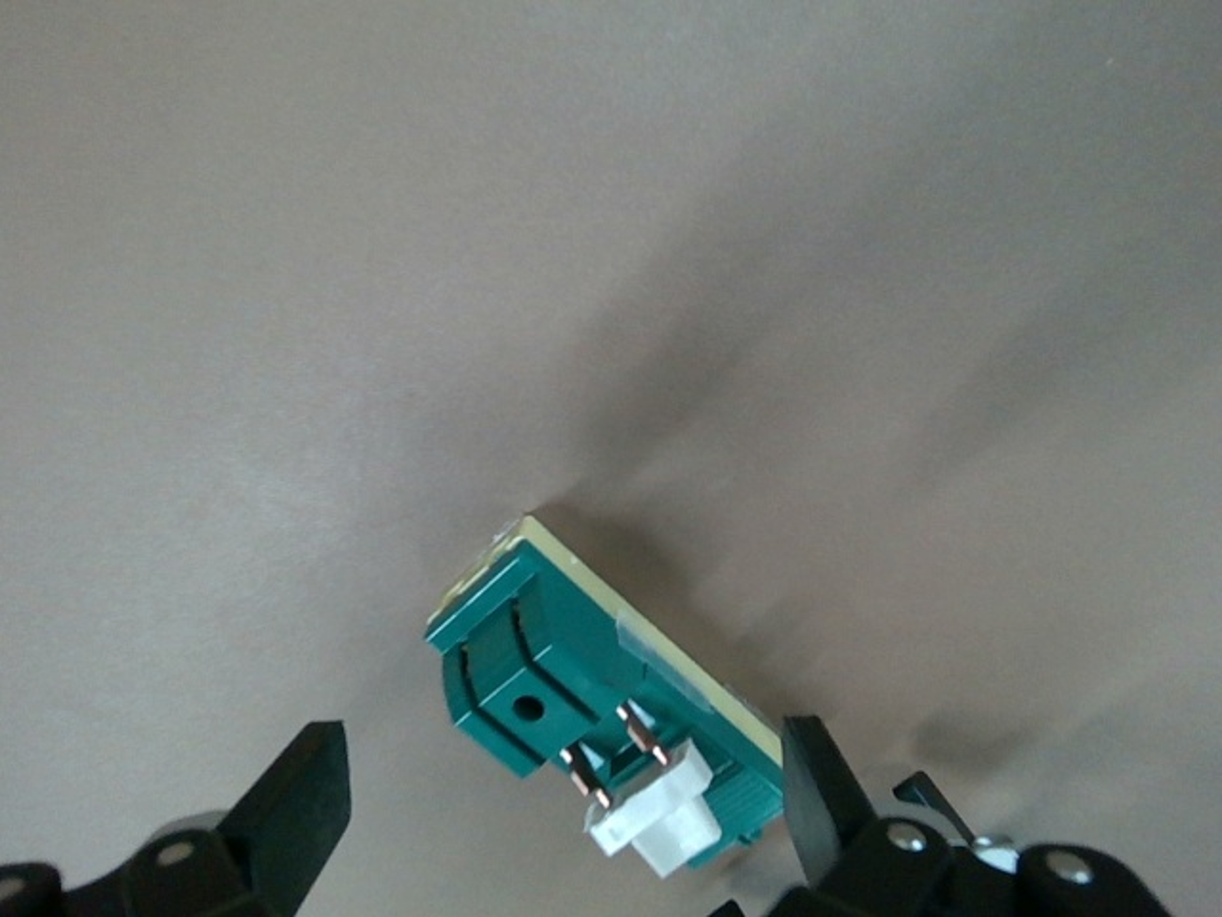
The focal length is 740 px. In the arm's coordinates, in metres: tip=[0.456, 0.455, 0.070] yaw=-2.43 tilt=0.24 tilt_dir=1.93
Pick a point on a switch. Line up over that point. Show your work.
Switch: at (573, 690)
Spot straight below the gripper: (587, 629)
Error right in the image ~ -0.003 m
Error up in the image ~ -0.012 m
Image right, in the arm's axes = (cos(yaw), sin(yaw)) = (cos(-2.43), sin(-2.43)) = (-0.757, -0.653)
Image up, in the arm's axes = (-sin(yaw), cos(yaw)) = (0.653, -0.757)
Move = error right * image right + error up * image up = -0.003 * (-0.757, -0.653) + (-0.012) * (0.653, -0.757) = (-0.006, 0.011) m
New position = tip + move = (0.456, 0.455) + (-0.006, 0.011) = (0.450, 0.466) m
Distance to move = sqrt((-0.006)**2 + 0.011**2) = 0.013 m
Lined up before the move (within 0.02 m)? 0.013 < 0.02, so yes
